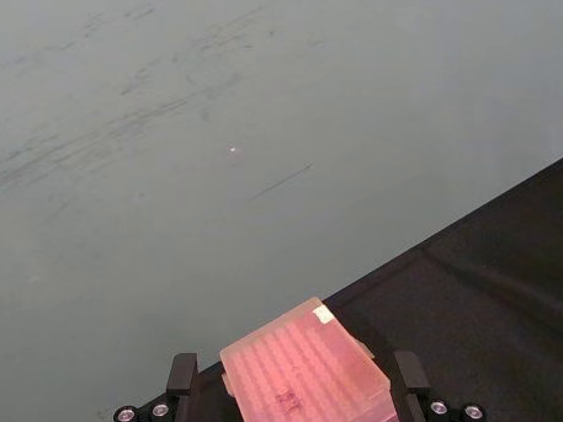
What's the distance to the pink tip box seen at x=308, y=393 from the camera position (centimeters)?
27.6 centimeters
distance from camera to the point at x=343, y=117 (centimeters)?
77.6 centimeters
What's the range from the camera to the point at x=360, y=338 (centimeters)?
37.5 centimeters
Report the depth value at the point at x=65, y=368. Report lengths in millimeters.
726 millimeters
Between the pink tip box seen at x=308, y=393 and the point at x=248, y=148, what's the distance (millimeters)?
504 millimeters
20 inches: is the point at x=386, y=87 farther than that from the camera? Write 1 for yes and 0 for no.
1
